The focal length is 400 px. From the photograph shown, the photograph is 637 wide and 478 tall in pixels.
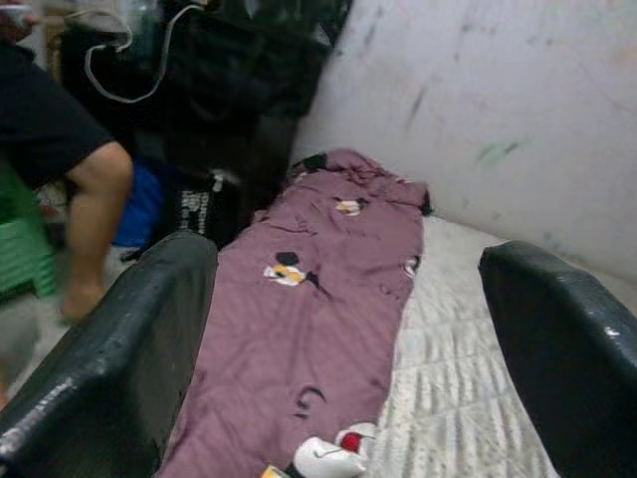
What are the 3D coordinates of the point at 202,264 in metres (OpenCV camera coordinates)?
(-0.024, 0.006, 0.085)

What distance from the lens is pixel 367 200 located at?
124.2cm

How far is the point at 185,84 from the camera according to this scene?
3.542 feet

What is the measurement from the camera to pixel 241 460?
0.419 metres

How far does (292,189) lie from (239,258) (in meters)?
0.451

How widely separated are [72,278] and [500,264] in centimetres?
107.5

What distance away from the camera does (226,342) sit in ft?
1.967

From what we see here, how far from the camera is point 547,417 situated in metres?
0.076

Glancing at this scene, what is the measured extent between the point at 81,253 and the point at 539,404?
3.421 ft

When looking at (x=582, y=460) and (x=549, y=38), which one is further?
(x=549, y=38)

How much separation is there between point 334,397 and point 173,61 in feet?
3.106

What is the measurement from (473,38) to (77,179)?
115.6cm

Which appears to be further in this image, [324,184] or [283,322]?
[324,184]

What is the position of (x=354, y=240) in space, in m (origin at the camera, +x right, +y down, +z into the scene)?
(0.092, 0.010, 0.998)

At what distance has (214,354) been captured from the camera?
0.573m

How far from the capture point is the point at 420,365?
683 millimetres

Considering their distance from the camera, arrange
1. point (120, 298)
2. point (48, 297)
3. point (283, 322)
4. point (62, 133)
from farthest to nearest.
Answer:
point (48, 297), point (62, 133), point (283, 322), point (120, 298)

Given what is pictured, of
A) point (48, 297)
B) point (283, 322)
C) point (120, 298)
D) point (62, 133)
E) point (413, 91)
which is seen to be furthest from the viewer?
point (413, 91)

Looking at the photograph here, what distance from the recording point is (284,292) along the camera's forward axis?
29.43 inches

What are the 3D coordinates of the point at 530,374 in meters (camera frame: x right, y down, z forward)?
(0.043, 0.028, 0.082)

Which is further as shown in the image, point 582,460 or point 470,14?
point 470,14

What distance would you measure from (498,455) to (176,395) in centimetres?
61.5

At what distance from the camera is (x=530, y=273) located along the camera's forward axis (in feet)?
0.266
